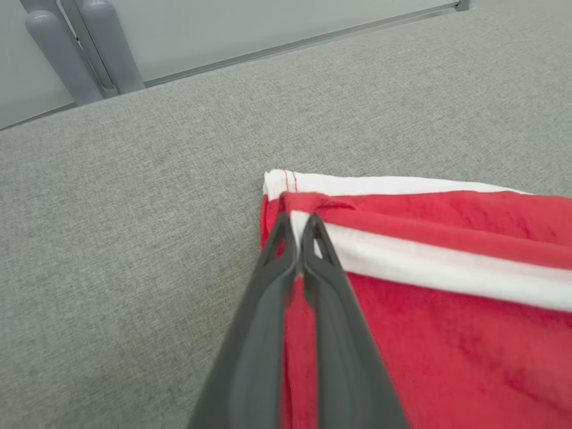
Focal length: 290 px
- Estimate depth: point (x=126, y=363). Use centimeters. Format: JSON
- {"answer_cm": 12.6}
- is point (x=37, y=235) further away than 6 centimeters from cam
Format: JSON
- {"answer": true}
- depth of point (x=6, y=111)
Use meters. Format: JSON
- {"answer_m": 0.416}
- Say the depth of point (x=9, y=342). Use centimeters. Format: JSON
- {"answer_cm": 12.1}
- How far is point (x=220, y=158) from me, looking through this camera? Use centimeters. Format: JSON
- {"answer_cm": 17.4}
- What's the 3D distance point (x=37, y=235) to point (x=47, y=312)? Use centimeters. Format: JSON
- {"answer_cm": 3.9}
